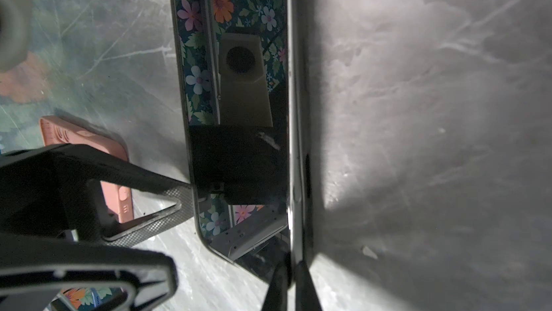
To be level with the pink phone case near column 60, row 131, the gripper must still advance 15.0 centimeters.
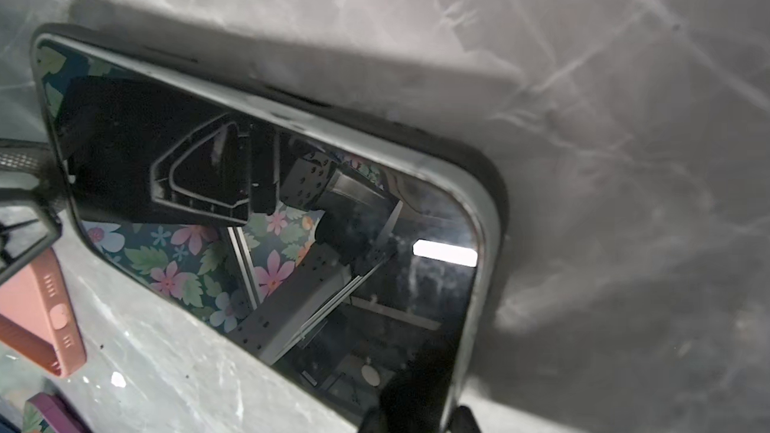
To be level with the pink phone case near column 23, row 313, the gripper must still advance 11.0 centimeters.
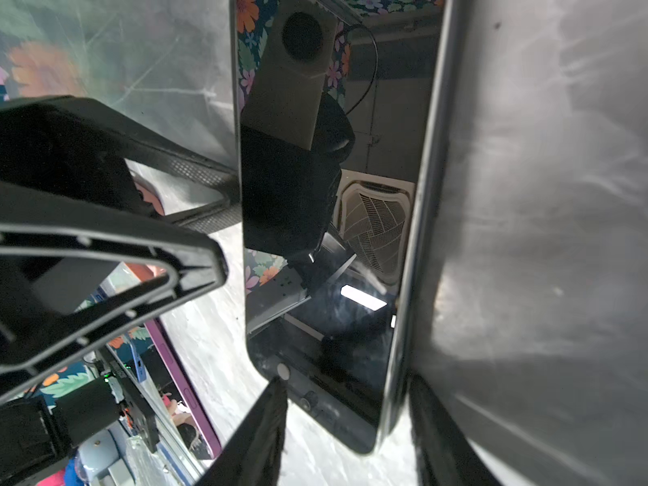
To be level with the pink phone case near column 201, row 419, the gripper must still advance 7.9 centimeters.
